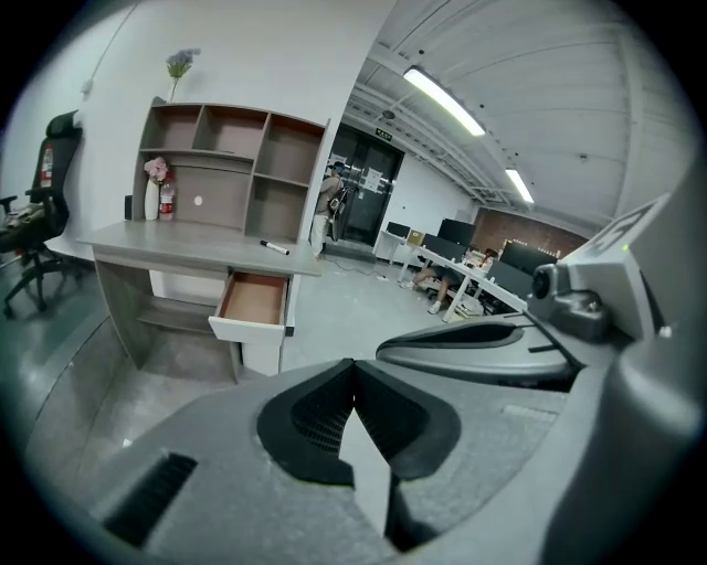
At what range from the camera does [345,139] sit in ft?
9.461

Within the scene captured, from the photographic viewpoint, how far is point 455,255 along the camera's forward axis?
2.083 meters

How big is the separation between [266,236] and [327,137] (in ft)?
1.954

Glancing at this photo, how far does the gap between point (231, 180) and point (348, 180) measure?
316.7 cm

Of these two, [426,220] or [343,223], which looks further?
[426,220]

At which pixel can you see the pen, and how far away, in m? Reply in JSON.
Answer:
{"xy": [273, 246], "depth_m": 0.602}

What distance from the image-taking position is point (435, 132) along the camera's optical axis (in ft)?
7.023

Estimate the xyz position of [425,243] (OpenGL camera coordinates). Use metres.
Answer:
(1.183, 0.599, -2.574)

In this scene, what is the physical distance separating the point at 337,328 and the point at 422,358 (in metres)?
1.397

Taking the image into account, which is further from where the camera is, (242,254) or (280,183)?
(280,183)

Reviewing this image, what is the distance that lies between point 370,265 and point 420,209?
2125mm

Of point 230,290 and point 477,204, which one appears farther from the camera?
point 477,204

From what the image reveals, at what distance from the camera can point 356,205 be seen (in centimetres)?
356.4

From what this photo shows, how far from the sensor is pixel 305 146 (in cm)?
67.4

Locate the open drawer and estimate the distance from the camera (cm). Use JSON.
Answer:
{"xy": [254, 300], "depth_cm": 51.3}

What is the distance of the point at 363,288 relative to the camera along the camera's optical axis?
7.659 ft

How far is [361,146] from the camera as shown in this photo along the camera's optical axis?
3028mm

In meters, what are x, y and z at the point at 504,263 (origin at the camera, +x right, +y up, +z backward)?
(1.663, 0.183, -1.469)

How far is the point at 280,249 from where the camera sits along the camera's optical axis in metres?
0.595
